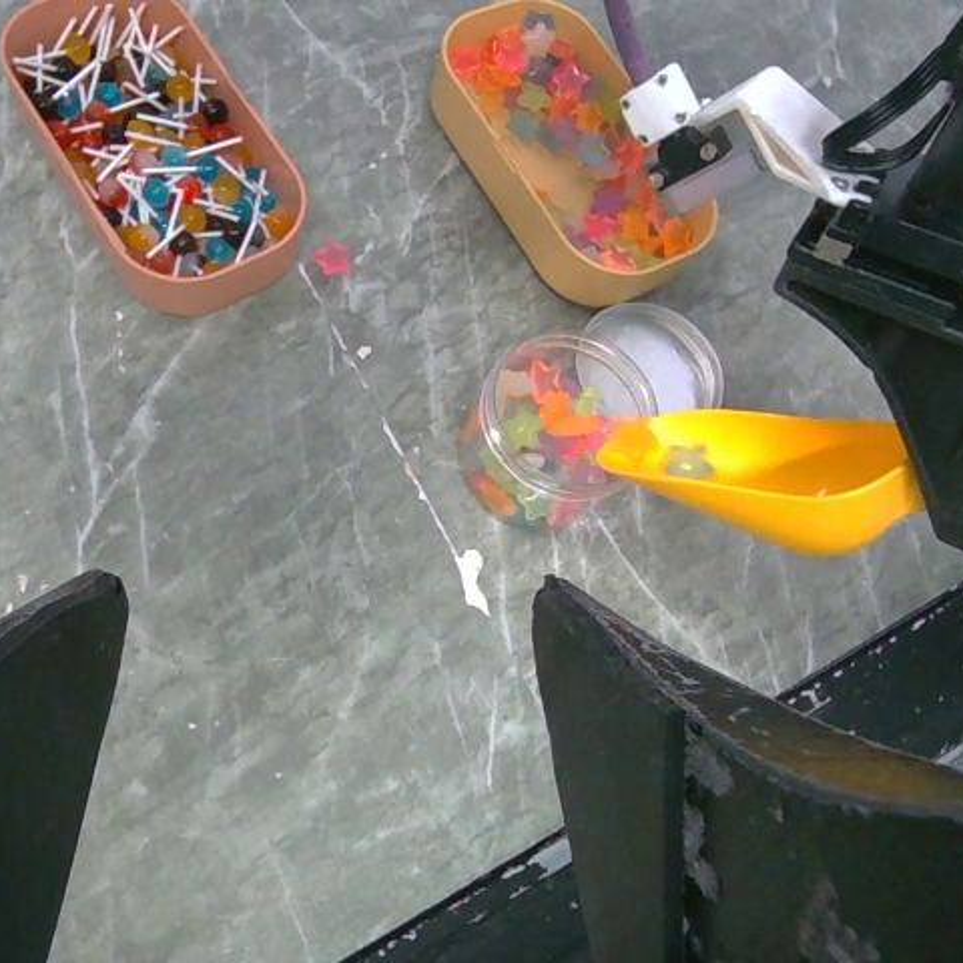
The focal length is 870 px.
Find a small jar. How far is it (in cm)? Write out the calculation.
Location: (542, 416)
Edge pixels: (512, 522), (599, 341)
Apparent size = √((599 - 512)² + (522 - 341)²) = 201 px
Physical size ≈ 10.6 cm
Distance = focal length × physical size / apparent size = 870 × 10.6 / 201 = 45.9 cm
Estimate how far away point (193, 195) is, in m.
0.445
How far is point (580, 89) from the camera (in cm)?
51.1
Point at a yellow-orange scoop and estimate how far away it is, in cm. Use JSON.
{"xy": [803, 480], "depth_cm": 32.3}
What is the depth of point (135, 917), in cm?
36.2
